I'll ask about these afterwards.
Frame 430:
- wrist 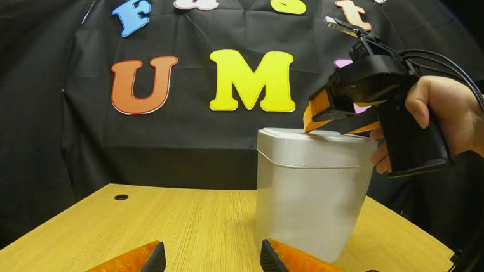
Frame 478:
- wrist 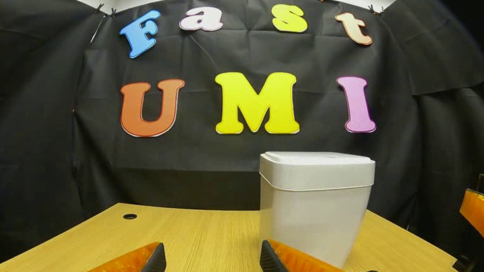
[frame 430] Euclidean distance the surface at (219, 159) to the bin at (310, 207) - 49.0cm.
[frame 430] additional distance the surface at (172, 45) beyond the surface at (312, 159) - 46.7cm.
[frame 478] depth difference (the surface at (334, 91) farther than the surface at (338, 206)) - 54.7cm.
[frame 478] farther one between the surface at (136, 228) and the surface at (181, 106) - The surface at (181, 106).
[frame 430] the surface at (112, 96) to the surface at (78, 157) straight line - 33.2cm.
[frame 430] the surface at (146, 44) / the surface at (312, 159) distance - 81.4cm.
